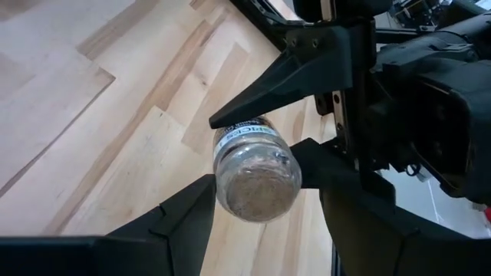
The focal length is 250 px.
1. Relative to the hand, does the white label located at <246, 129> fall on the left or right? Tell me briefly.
To grasp the white label located at <246, 129>, the jaws have to slide left.
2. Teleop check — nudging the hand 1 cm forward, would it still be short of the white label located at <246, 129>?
yes
